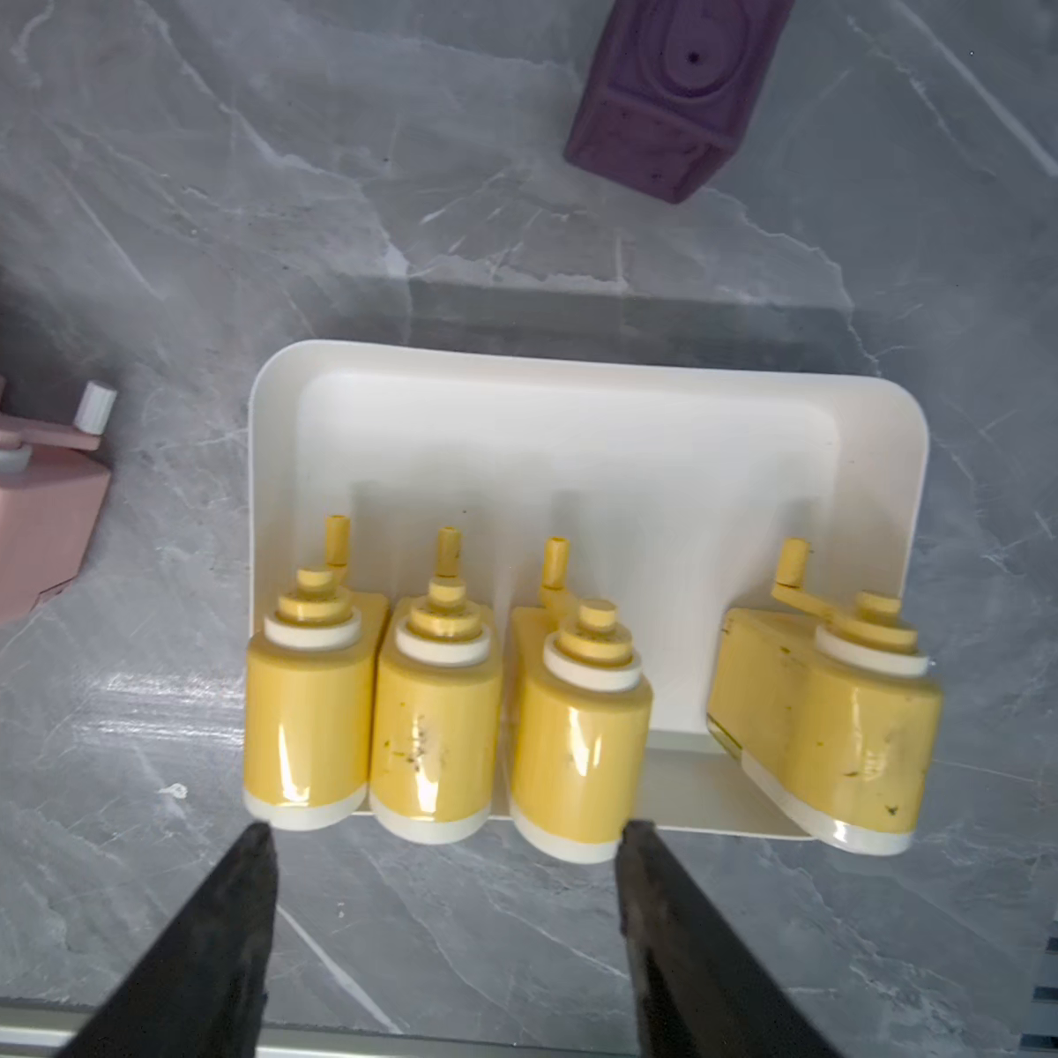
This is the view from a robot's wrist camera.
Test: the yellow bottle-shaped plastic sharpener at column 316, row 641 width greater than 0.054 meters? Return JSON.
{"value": false}
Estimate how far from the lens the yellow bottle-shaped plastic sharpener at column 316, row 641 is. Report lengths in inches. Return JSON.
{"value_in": 8.1}
